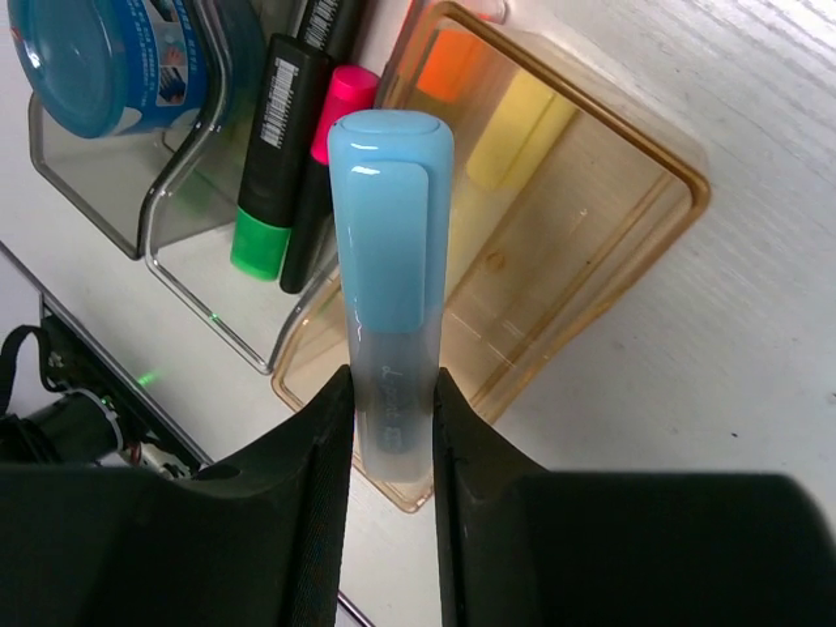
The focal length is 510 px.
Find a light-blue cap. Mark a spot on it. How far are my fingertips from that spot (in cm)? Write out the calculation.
Where the fingertips would meet: pixel (396, 378), depth ≈ 14.9 cm
Light-blue cap: pixel (389, 157), depth ≈ 9.2 cm
Forward = object depth - fingertip depth = 9.2 - 14.9 = -5.7 cm
Right of the fingertips ≈ 0.1 cm
Down from the fingertips ≈ -4.6 cm
Straight-line distance = sqrt(forward^2 + right^2 + down^2) = sqrt((-5.7)^2 + 0.1^2 + (-4.6)^2) = 7.3 cm
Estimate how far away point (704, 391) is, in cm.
19.1
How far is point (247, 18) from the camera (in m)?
0.216
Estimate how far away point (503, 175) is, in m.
0.188
